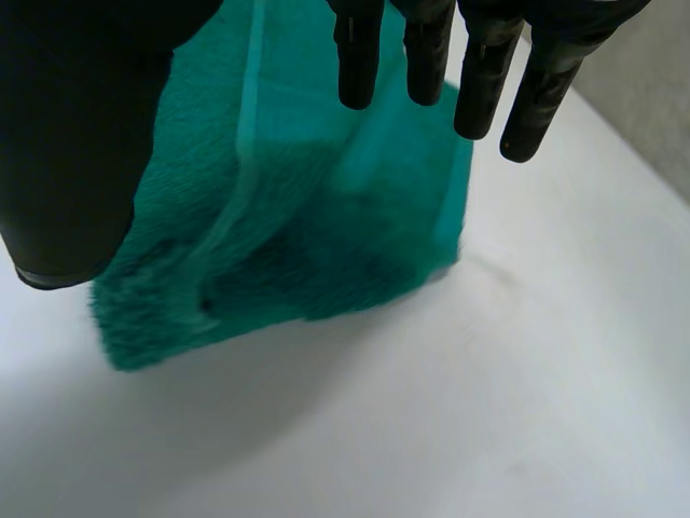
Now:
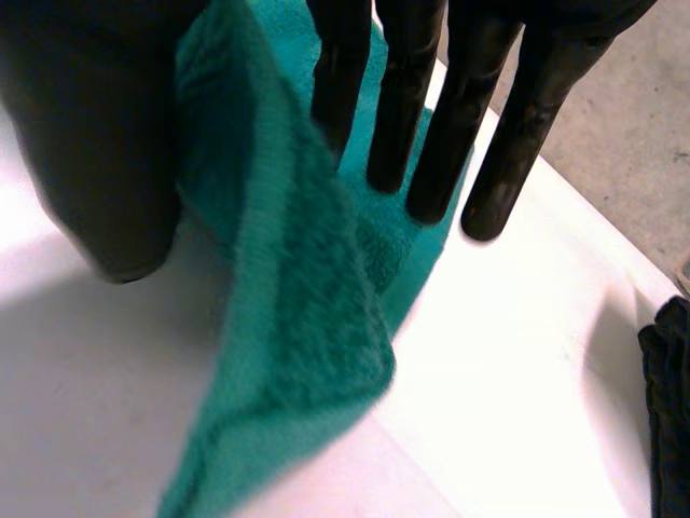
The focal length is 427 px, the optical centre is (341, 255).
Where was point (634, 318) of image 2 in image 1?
out of view
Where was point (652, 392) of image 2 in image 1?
out of view
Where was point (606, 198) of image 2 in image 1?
out of view
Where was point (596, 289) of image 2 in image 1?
out of view
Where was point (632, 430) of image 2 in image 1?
out of view
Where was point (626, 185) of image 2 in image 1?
out of view
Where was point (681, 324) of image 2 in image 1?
out of view
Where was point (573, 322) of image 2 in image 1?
out of view
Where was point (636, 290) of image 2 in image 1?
out of view
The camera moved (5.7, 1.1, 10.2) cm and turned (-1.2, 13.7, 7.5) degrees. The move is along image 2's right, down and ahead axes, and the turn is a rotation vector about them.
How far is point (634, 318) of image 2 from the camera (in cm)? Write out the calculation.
In image 1: out of view, so can't triangulate
Depth ≈ 35.6 cm
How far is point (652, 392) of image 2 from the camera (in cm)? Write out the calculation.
In image 1: out of view, so can't triangulate
Depth ≈ 27.0 cm
